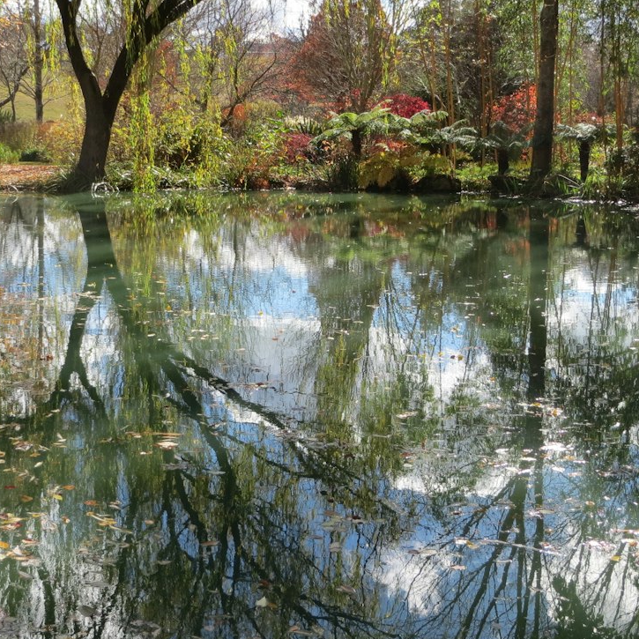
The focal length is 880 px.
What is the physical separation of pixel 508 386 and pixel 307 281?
3.17 m

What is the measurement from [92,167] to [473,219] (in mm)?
6852

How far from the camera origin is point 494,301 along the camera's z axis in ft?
21.2

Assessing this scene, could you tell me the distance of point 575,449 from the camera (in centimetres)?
357

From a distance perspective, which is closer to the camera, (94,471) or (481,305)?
(94,471)

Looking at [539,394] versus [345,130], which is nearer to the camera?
[539,394]

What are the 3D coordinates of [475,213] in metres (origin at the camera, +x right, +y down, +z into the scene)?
(2.25, -1.53, 12.63)

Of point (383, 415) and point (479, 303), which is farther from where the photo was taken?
point (479, 303)

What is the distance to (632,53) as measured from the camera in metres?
14.0

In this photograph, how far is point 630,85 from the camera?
1621 cm

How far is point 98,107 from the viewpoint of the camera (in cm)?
1426

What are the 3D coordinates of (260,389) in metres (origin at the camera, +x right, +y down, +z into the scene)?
(-0.29, 0.34, 4.33)

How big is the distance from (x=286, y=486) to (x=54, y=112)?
35.0m

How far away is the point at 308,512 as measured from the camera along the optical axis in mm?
3014

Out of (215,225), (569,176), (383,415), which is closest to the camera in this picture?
(383,415)

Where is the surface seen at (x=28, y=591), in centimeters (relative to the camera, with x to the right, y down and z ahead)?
(-81, 76, 250)

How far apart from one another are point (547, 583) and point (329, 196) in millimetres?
13501

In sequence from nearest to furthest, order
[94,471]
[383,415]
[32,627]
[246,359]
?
[32,627]
[94,471]
[383,415]
[246,359]

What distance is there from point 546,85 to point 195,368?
11701mm

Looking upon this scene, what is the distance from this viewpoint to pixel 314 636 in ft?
7.63

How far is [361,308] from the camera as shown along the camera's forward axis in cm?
626

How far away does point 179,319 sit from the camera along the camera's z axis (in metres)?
5.87

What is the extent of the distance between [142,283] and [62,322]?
4.97ft
